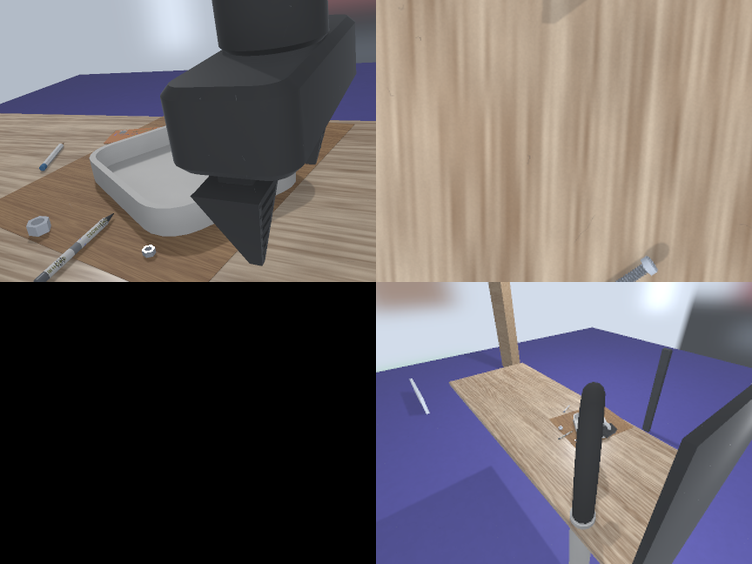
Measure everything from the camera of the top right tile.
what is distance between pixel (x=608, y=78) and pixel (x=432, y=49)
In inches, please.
2.1 in
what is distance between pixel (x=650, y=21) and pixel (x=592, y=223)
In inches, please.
2.6 in
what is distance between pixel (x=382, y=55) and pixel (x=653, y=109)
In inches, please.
3.3 in
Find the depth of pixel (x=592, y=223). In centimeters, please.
20.5 cm
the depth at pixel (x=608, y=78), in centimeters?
19.3 cm
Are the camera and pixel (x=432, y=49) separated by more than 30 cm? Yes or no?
no
